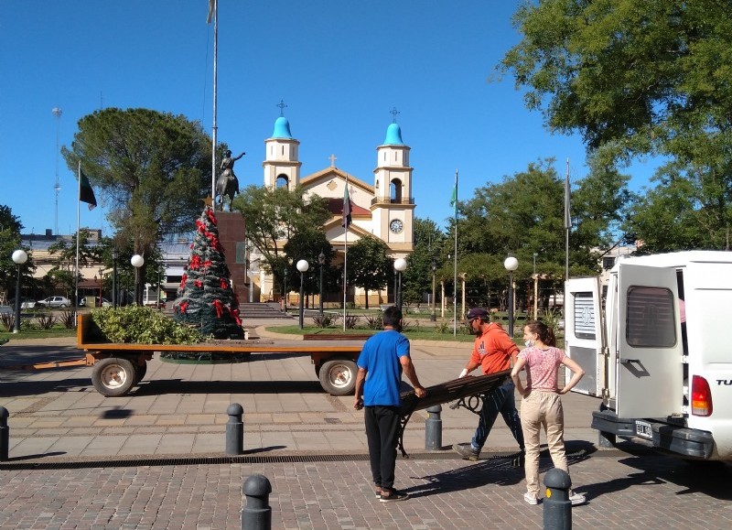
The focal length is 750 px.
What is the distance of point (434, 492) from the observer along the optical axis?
23.1ft

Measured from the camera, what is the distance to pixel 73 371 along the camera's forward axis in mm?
16453

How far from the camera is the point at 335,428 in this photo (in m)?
10.1

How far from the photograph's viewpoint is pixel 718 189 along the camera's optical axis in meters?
19.9

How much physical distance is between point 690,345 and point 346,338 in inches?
389

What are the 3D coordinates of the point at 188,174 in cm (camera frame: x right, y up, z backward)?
(-1192, 607, -5000)

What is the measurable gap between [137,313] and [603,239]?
26.9 metres

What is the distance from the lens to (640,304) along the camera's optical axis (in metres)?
7.13

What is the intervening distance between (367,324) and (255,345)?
18.5m

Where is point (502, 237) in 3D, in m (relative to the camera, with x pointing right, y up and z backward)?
(8.84, 1.77, -48.28)

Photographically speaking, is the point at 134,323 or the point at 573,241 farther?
the point at 573,241

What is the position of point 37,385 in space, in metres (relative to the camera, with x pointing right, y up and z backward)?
(-6.15, -2.26, -13.96)

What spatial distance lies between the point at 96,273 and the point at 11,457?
2713 inches

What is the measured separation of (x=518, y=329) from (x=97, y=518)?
85.2 feet

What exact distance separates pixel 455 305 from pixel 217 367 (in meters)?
12.9

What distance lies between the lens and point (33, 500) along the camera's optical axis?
257 inches

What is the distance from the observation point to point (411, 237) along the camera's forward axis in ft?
249

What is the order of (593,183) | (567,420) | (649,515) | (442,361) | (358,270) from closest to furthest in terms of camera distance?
(649,515) → (567,420) → (442,361) → (593,183) → (358,270)

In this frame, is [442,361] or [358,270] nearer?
[442,361]

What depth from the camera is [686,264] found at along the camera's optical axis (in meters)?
6.91

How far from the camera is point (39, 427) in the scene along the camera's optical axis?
389 inches

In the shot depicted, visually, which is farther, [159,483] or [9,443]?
[9,443]

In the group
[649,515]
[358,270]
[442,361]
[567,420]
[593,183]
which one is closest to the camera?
[649,515]
